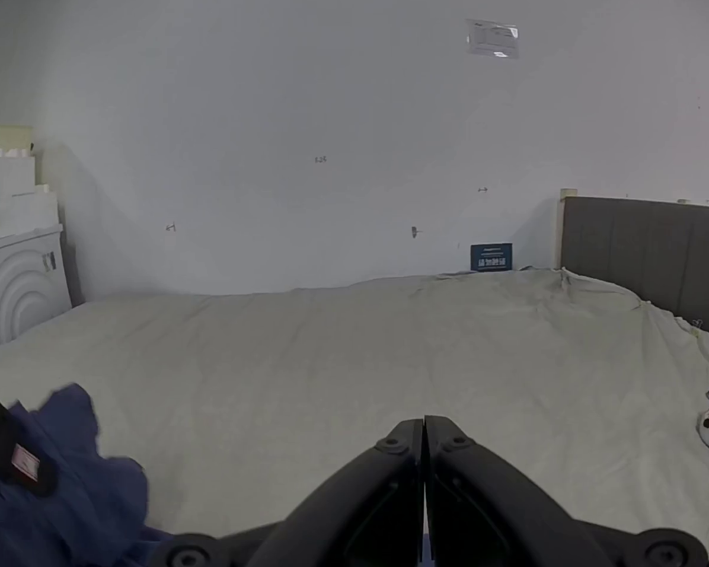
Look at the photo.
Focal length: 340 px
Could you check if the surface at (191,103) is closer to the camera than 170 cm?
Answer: Yes
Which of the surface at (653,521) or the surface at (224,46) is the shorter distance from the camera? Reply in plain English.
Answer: I'd say the surface at (653,521).
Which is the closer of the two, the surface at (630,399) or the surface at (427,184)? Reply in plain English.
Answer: The surface at (630,399) is nearer the lens.
